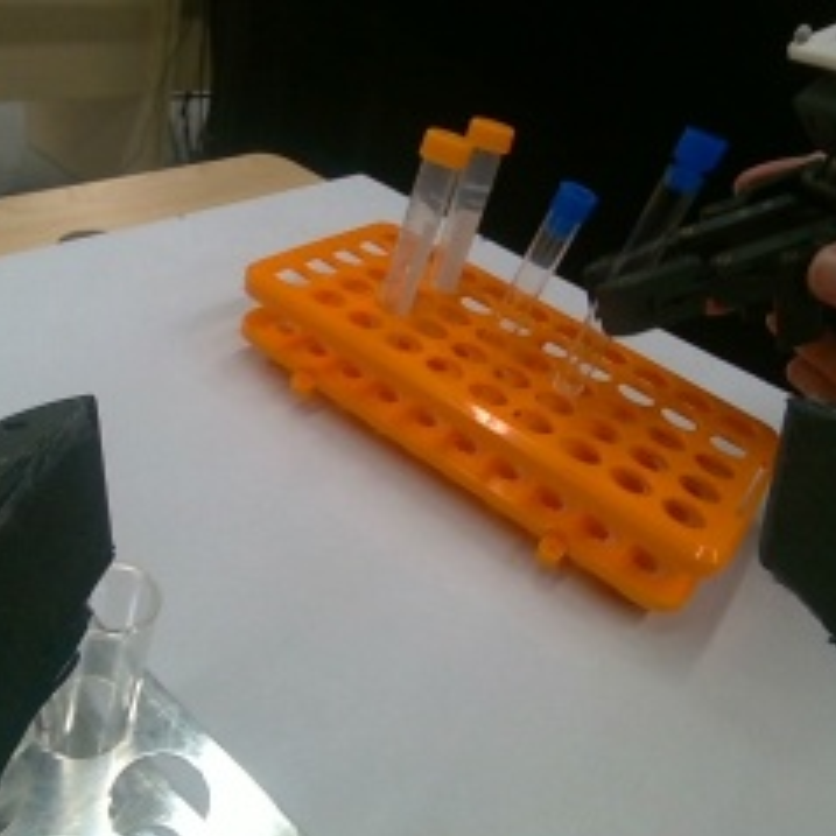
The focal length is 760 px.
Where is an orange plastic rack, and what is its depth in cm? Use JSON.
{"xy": [627, 466], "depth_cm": 30.3}
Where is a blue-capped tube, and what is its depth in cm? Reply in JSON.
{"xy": [571, 208], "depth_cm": 31.4}
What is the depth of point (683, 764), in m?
0.257
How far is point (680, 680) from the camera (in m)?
0.286
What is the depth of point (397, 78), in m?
1.278
